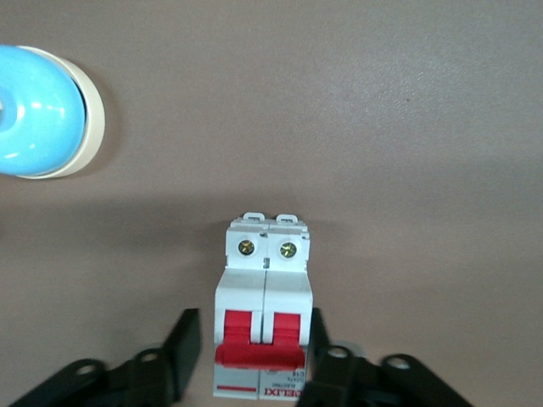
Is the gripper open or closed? The gripper is open.
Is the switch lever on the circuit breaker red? Yes, it is red.
Estimate how far from the lens pixel (376, 186) is. Report lengths in cm. No need to be exact. Tell me briefly. Along the camera's viewing axis, pixel (376, 186) is 18 cm out.
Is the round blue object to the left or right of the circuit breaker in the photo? Left
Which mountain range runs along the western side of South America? The Andes run along the western side of South America.
